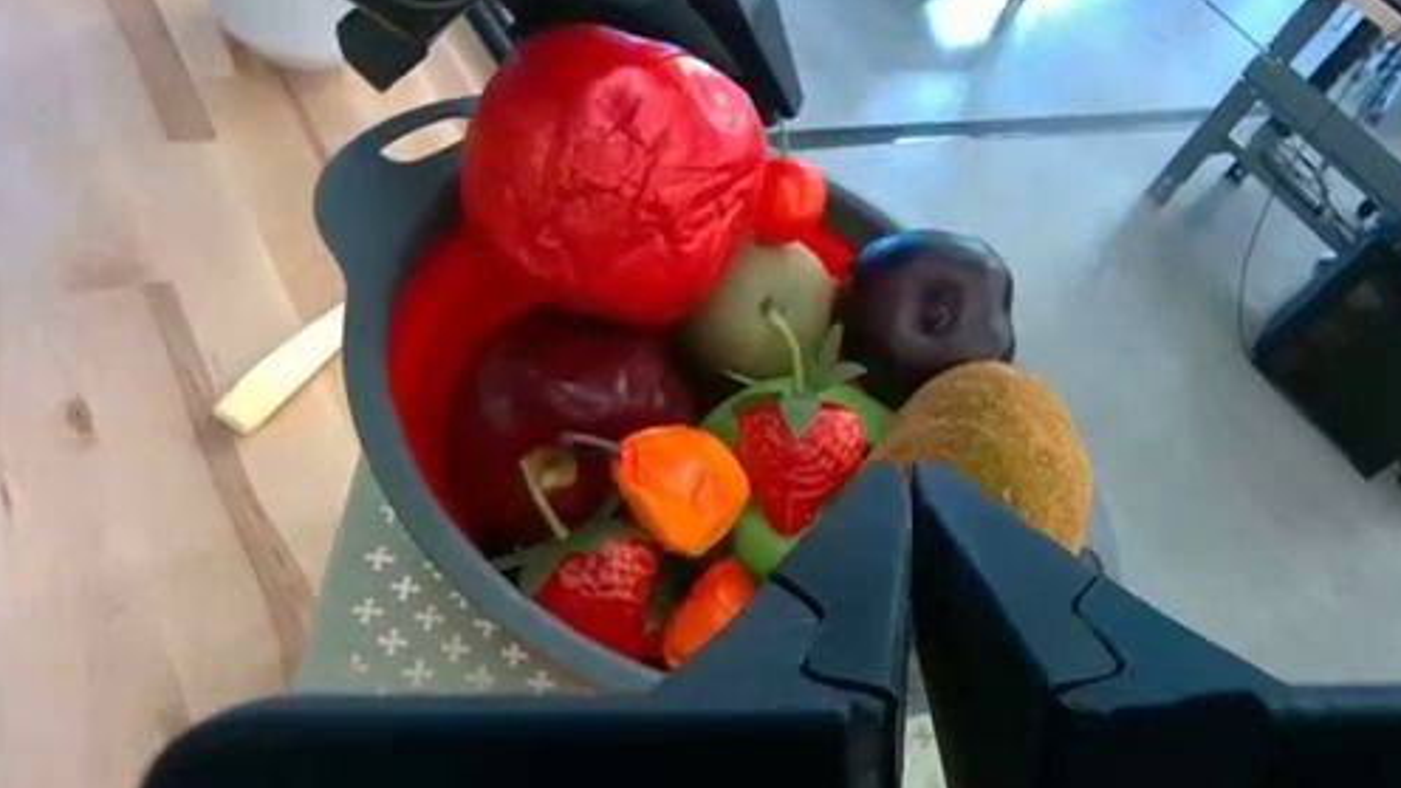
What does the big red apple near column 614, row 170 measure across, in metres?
About 0.076 m.
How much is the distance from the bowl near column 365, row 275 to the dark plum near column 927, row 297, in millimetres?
Approximately 148 mm.
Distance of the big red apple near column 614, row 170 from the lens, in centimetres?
Around 22.4 cm.
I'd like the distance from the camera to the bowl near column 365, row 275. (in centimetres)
Depth: 21.7 cm.
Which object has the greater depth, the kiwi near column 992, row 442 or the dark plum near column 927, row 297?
The dark plum is farther.
